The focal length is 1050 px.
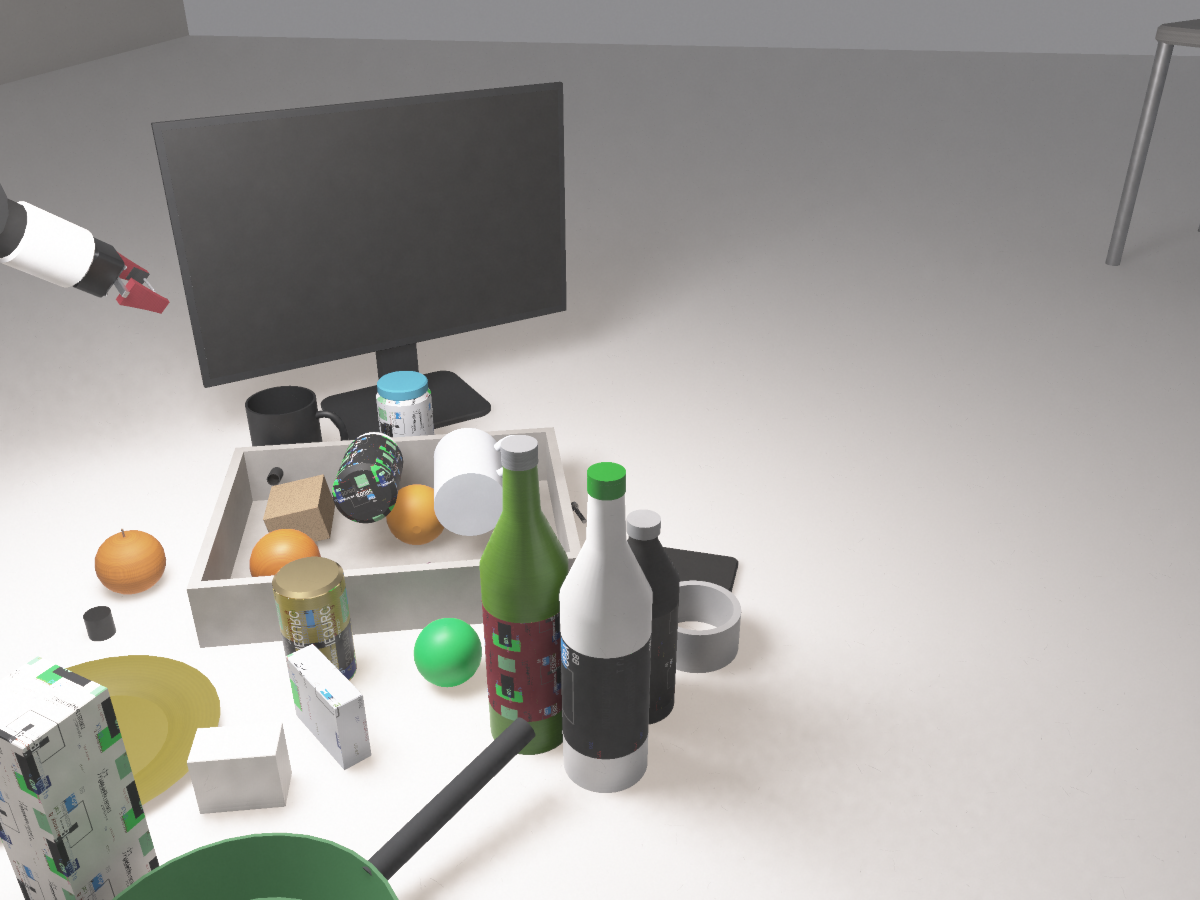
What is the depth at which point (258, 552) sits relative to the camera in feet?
3.666

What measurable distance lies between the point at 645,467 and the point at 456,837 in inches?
25.53

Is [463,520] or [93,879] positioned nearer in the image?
[93,879]

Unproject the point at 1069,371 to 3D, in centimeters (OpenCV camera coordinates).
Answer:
(76.0, -12.7, 169.2)

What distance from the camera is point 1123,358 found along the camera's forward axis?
1.738m

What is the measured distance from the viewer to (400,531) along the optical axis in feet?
3.972

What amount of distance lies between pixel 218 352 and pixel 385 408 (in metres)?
0.242

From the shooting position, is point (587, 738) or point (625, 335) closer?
point (587, 738)

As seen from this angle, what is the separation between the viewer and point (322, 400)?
5.164 feet

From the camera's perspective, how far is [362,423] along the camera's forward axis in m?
1.507

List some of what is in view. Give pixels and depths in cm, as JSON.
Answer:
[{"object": "monitor", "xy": [367, 233], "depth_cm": 142.1}, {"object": "jar", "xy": [368, 478], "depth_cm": 115.2}]

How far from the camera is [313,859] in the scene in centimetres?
80.9

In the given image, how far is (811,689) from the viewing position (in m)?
1.027

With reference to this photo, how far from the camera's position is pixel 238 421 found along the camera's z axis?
1.535 meters

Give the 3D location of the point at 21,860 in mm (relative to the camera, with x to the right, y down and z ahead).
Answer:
(-432, 306, 780)

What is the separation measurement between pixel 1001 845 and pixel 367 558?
0.729m

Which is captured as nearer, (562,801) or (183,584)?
(562,801)

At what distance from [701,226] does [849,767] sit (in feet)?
5.466
